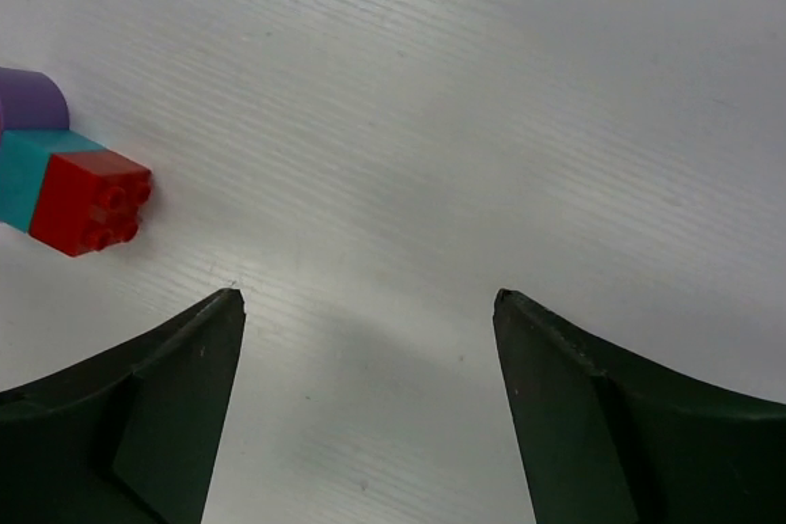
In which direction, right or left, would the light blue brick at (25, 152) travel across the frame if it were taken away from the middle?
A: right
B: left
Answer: B
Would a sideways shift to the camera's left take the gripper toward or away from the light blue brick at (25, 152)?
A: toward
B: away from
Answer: A
